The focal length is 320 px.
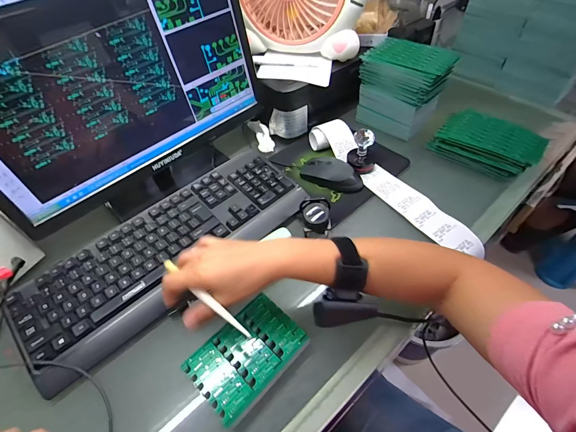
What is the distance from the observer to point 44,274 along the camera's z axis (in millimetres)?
438

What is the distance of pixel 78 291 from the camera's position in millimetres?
423

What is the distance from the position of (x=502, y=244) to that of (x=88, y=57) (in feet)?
4.531

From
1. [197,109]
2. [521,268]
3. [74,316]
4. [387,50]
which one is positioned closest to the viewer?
[74,316]

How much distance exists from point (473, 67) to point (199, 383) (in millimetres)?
882

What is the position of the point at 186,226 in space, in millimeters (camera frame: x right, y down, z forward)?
(-154, 16, 485)

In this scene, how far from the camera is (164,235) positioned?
18.77 inches

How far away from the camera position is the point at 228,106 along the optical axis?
22.65 inches

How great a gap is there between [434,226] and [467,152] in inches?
7.02

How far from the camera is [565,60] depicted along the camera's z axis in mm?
559

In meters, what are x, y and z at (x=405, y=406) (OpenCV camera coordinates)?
(0.210, 0.338, 0.568)

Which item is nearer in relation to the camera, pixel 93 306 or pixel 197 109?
pixel 93 306

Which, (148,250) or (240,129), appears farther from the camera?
(240,129)

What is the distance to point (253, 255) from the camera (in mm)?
351

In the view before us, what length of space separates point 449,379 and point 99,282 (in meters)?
0.856

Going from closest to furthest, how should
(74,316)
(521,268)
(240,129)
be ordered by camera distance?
(74,316)
(240,129)
(521,268)

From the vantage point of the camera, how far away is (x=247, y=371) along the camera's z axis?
36.2cm

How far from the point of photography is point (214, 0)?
481 millimetres

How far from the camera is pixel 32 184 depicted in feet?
2.433

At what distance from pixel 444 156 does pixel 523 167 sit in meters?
0.125

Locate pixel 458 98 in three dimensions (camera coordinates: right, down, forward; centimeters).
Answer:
(38.5, -26.6, 72.2)

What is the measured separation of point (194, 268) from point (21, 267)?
30.4cm

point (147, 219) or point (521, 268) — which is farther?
point (521, 268)
